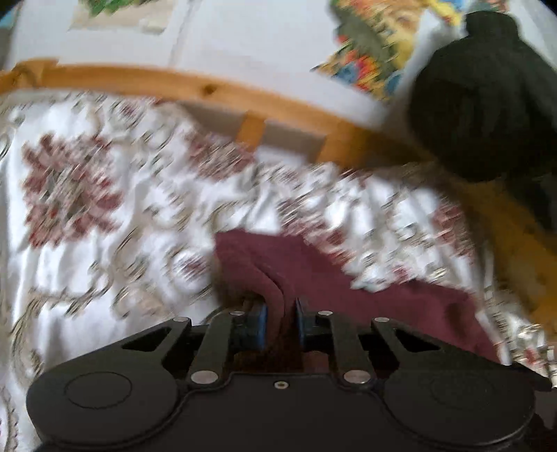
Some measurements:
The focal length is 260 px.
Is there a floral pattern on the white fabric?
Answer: Yes, it is floral
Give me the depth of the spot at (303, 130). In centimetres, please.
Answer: 52 cm.
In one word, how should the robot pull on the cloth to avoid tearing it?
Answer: Gently
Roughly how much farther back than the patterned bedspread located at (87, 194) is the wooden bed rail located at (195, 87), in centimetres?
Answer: 16 cm.
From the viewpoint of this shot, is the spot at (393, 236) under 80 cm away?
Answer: Yes.
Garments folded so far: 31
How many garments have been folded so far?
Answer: So far, 31 garments have been folded.
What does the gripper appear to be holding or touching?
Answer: A dark maroon cloth
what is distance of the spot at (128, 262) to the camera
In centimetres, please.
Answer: 24 cm.
